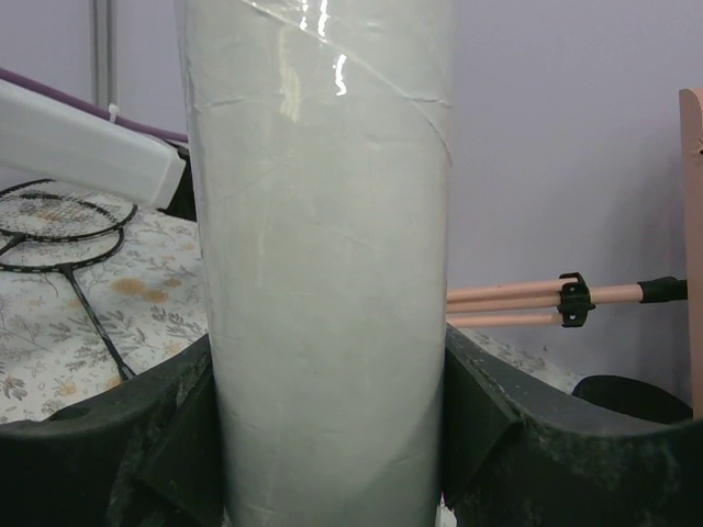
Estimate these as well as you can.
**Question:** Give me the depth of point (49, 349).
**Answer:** ~464 mm

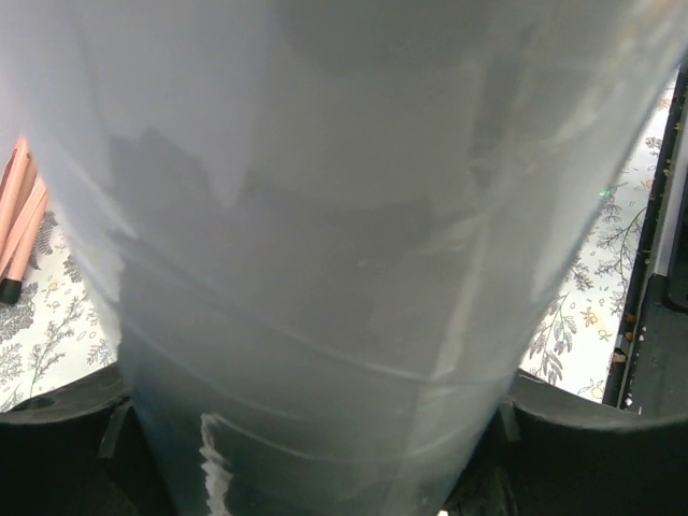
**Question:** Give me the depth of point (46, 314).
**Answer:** ~449 mm

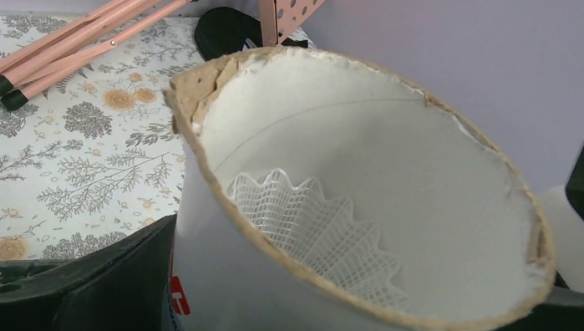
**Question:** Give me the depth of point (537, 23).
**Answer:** ~587 mm

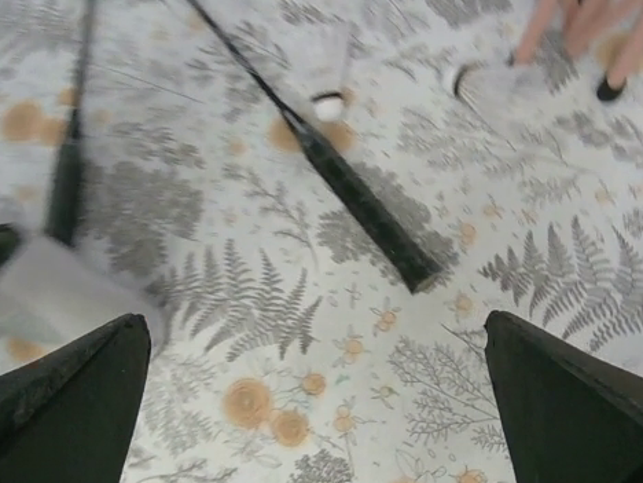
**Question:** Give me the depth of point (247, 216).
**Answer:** ~525 mm

